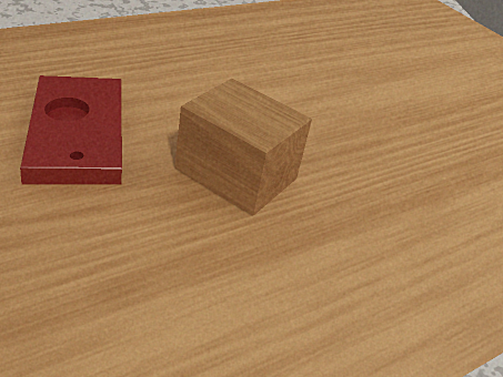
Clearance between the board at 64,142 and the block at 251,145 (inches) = 1
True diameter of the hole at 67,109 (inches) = 1
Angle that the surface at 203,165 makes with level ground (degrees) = 90
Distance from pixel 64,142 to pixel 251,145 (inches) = 4
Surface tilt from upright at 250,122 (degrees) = 90
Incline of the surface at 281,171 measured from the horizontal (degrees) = 90
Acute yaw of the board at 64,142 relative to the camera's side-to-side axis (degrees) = 80
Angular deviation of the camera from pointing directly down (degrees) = 50
